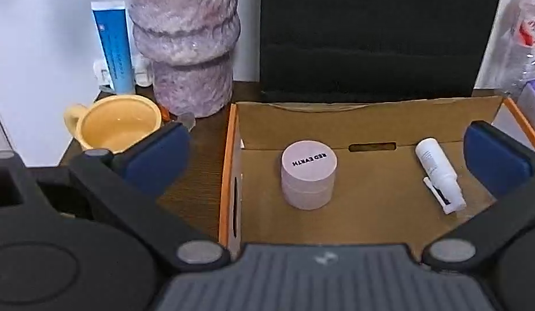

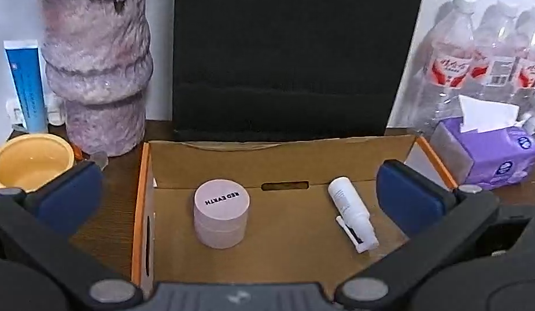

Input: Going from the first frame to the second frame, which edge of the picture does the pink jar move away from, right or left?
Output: right
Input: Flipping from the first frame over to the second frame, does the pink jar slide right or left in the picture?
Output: left
